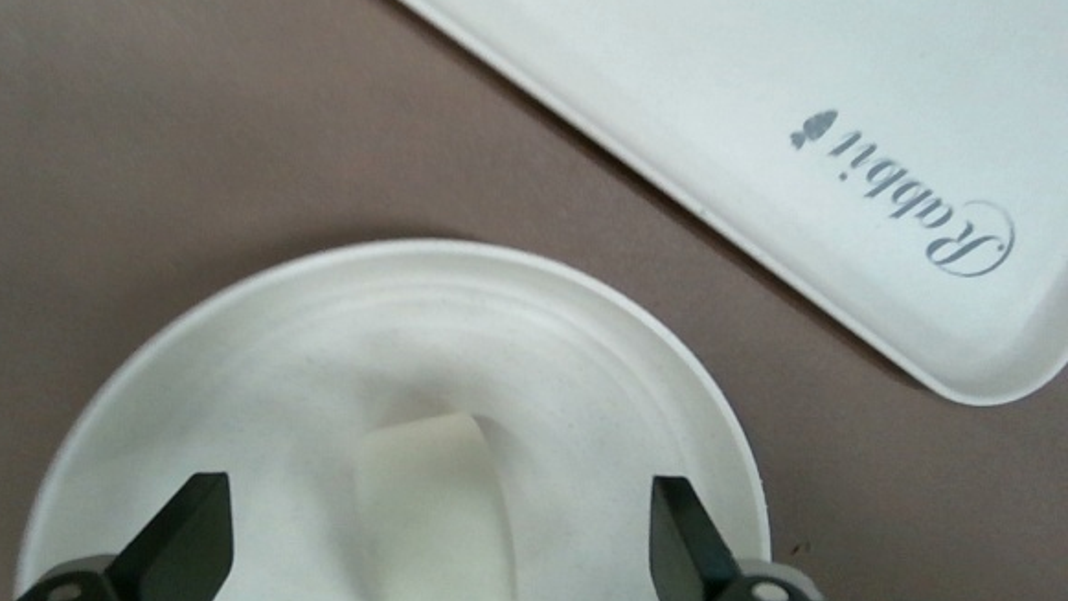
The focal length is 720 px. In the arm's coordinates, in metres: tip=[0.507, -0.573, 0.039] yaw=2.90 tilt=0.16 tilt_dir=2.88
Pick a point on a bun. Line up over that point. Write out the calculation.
Bun: at (434, 561)
Where the gripper would land: (437, 501)
Error right in the image ≈ -0.002 m
Error up in the image ≈ -0.013 m
Image right, in the arm's axes = (cos(yaw), sin(yaw)) = (cos(2.90), sin(2.90)) = (-0.971, 0.239)
Image up, in the arm's axes = (-sin(yaw), cos(yaw)) = (-0.239, -0.971)
Move = error right × image right + error up × image up = -0.002 × (-0.971, 0.239) + (-0.013) × (-0.239, -0.971) = (0.005, 0.012) m
New position = tip + move = (0.507, -0.573) + (0.005, 0.012) = (0.512, -0.561) m
Distance to move = √(0.005² + 0.012²) = 0.013 m
Lined up to begin with (within 0.02 m)? 0.013 < 0.02, so yes
